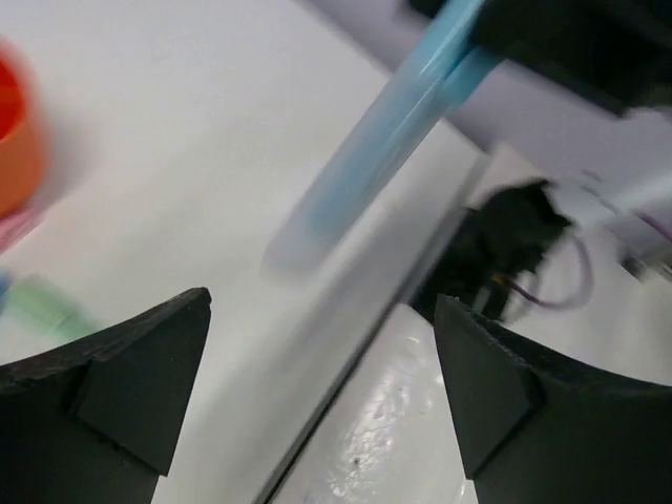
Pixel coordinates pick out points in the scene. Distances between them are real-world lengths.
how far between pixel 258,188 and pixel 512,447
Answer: ~41.1 centimeters
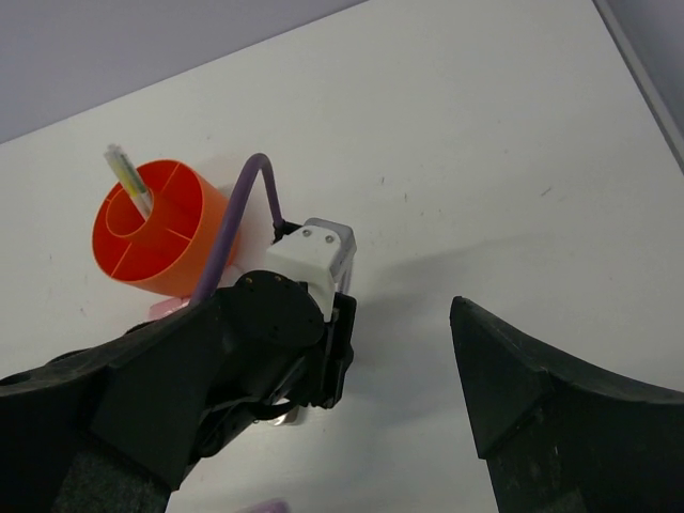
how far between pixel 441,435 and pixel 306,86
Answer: ~46.7 centimeters
